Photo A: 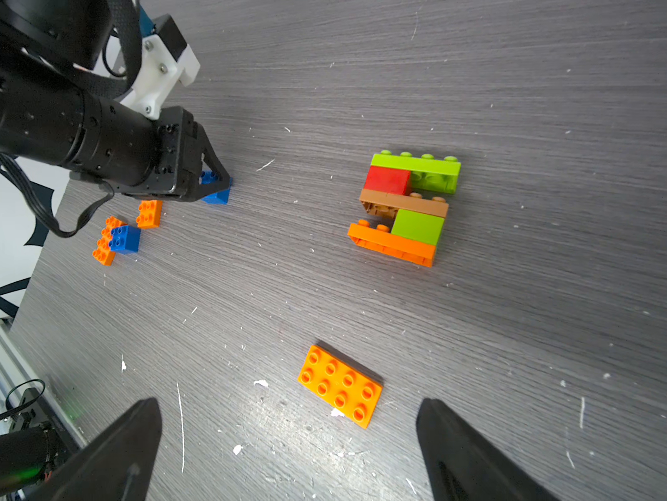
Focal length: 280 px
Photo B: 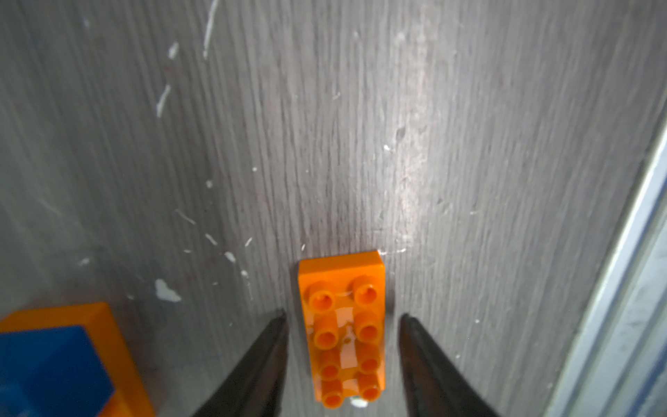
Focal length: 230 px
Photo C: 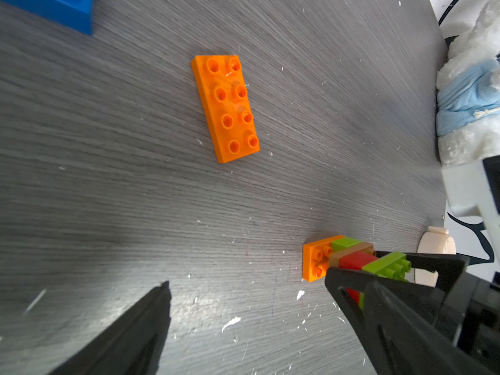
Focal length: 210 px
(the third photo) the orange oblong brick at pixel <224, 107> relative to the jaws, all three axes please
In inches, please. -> left: 1.0, up: 2.6, forward: 3.2
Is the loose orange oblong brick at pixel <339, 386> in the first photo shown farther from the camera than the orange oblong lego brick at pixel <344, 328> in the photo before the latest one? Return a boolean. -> true
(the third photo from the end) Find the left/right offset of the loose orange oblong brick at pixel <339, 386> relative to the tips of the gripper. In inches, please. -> right: 1.3
